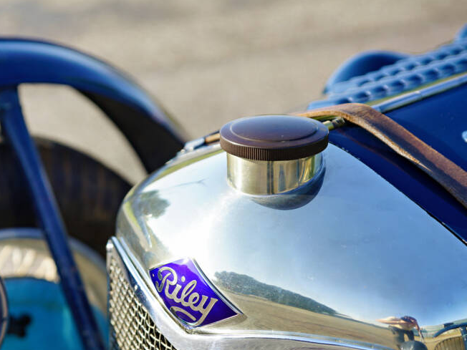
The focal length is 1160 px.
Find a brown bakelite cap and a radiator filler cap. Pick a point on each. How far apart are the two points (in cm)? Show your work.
Brown bakelite cap: pixel (274, 137), depth ≈ 91.2 cm
Radiator filler cap: pixel (273, 153), depth ≈ 90.4 cm
Difference in the image plane ≈ 1.3 cm
Depth difference = 91.2 - 90.4 = 0.8 cm
Distance = sqrt(difference in the image plane^2 + depth difference^2) = sqrt(1.3^2 + 0.8^2) = 1.5 cm
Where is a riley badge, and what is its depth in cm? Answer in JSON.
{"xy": [189, 294], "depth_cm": 92.7}
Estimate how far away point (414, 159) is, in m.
0.950
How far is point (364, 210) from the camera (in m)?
0.910
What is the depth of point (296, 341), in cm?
88.2
